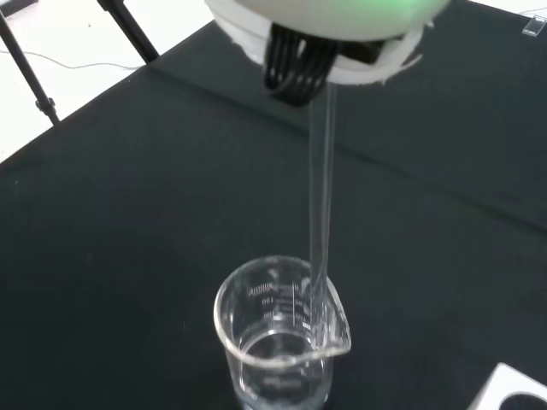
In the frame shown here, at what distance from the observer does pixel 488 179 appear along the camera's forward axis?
0.474 metres

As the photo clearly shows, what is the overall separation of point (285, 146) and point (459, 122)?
0.177 m

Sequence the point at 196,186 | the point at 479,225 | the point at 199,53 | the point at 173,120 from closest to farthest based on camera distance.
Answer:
the point at 479,225 → the point at 196,186 → the point at 173,120 → the point at 199,53

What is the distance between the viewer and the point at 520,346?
0.365 metres

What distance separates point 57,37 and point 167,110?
178.2 cm

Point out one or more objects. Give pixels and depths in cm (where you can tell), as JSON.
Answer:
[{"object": "beaker", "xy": [282, 341]}, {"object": "rod", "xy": [320, 231], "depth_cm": 42.9}]

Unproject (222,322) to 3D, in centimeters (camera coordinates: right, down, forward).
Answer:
(-2.8, 6.3, 27.9)

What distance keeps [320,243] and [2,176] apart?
1.001 ft

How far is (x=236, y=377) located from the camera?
0.999 feet

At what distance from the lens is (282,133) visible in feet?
1.718

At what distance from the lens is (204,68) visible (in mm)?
604

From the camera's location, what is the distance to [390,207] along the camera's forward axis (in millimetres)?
454

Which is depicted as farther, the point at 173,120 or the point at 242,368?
the point at 173,120

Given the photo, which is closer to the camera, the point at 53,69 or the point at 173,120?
the point at 173,120

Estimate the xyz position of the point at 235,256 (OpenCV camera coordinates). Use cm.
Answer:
(-3.3, 4.2, 42.2)

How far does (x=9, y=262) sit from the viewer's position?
0.424m

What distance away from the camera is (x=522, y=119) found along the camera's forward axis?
20.88 inches

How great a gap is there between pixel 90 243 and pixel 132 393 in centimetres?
14.0
